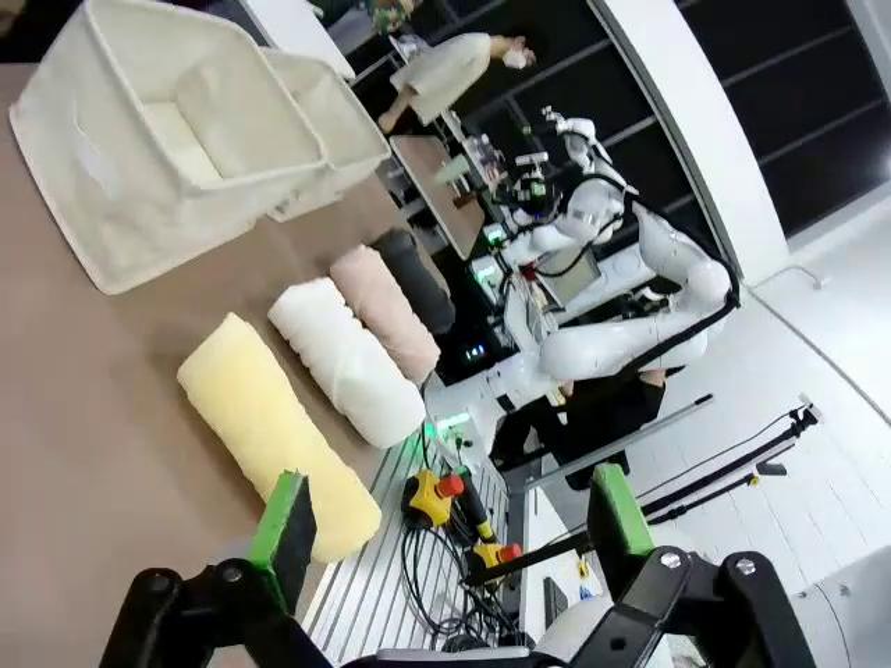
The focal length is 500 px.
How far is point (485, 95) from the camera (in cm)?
438.8
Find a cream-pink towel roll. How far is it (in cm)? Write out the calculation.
Location: (364, 279)
Edge pixels: (347, 254), (425, 376)
Apparent size = √((425 - 347)² + (376 - 254)²) = 145 px
True size ≈ 21.1 cm
Depth = focal length × true size / apparent size = 500 × 21.1 / 145 = 72.8 cm
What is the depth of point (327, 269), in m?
0.72
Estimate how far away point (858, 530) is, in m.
1.82
